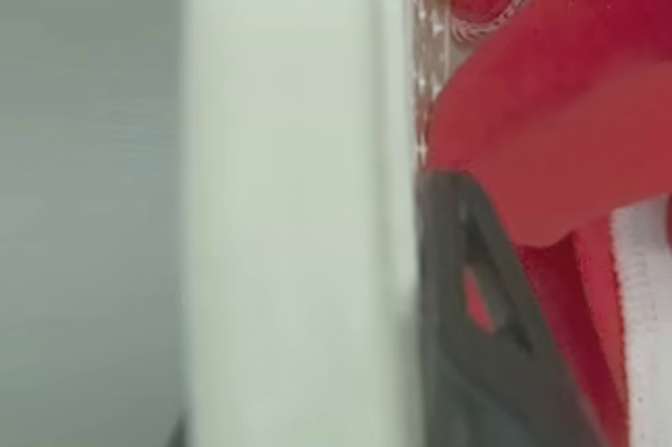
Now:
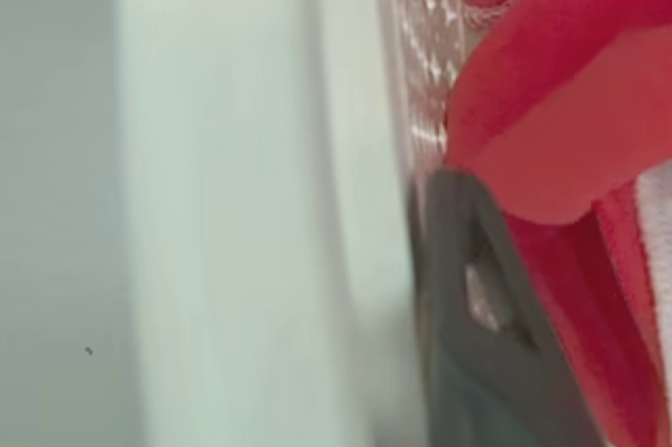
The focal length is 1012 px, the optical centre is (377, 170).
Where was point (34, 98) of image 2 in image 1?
out of view
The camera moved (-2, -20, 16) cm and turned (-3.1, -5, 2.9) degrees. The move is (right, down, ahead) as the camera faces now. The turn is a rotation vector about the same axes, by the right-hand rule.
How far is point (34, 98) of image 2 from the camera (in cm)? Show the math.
Match in image 1: out of view, so can't triangulate
Estimated depth ≈ 22.0 cm
